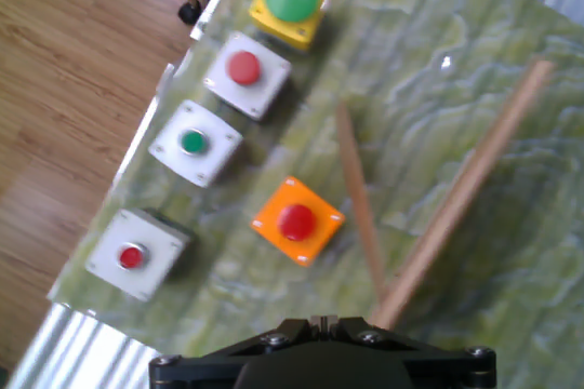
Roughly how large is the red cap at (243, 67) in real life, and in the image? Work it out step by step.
Physical span ≈ 3.4 cm
Endpoints: (243, 51), (243, 84)
Span in the image = 84 - 51 = 33 px
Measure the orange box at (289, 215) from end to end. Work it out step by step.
Physical span ≈ 7.9 cm
Endpoints: (269, 200), (326, 243)
Span in the image = sqrt((326 - 269)^2 + (243 - 200)^2) = 71 px
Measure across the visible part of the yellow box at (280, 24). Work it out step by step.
Physical span ≈ 7.4 cm
Endpoints: (254, 24), (317, 26)
Span in the image = sqrt((317 - 254)^2 + (26 - 24)^2) = 63 px
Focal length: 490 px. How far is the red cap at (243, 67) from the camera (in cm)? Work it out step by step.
Depth = focal length * physical span / span in the image = 490 * 3.4 / 33 = 50.5 cm
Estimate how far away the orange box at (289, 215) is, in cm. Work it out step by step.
Depth = focal length * physical span / span in the image = 490 * 7.9 / 71 = 54.5 cm
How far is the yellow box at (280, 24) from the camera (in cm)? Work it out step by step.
Depth = focal length * physical span / span in the image = 490 * 7.4 / 63 = 57.6 cm
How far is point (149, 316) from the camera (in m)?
0.59
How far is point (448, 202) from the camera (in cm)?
35.7
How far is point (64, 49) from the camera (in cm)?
142.8
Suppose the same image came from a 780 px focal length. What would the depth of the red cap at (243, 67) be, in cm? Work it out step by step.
Depth = focal length * physical span / span in the image = 780 * 3.4 / 33 = 80.4 cm
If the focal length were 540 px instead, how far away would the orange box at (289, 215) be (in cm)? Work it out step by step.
Depth = focal length * physical span / span in the image = 540 * 7.9 / 71 = 60.1 cm
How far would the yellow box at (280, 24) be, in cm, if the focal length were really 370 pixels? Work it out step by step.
Depth = focal length * physical span / span in the image = 370 * 7.4 / 63 = 43.5 cm
